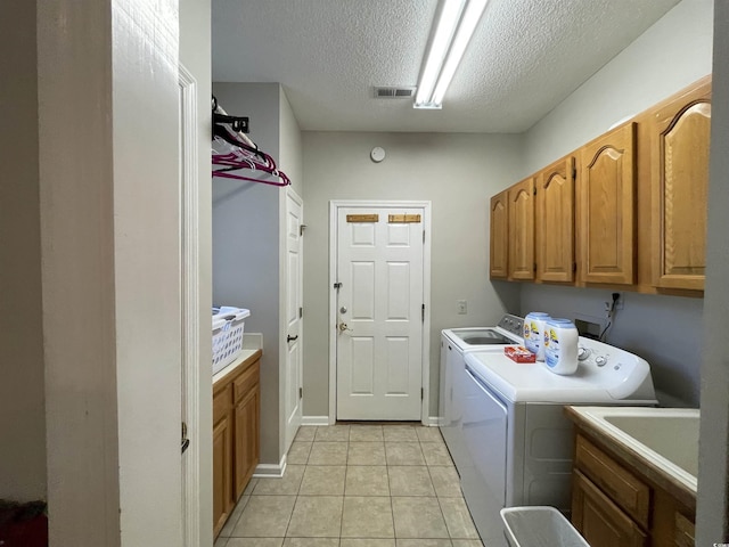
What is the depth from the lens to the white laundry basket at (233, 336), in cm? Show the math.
Edges: (219, 306), (218, 372)
Actual size across the line of sight ≈ 37.2 cm
Apparent size = sqrt((219 - 218)^2 + (372 - 306)^2) = 66 px
Focal length ≈ 290 px
Distance = focal length * actual size / apparent size = 290 * 37.2 / 66 = 163.5 cm
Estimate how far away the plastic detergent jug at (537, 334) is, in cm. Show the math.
Edges: (540, 312), (536, 360)
Actual size across the line of sight ≈ 29.6 cm
Apparent size = sqrt((540 - 536)^2 + (360 - 312)^2) = 48 px
Distance = focal length * actual size / apparent size = 290 * 29.6 / 48 = 178.8 cm
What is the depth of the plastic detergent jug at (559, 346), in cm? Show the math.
Edges: (561, 318), (561, 375)
Actual size across the line of sight ≈ 28.8 cm
Apparent size = 375 - 318 = 57 px
Distance = focal length * actual size / apparent size = 290 * 28.8 / 57 = 146.5 cm
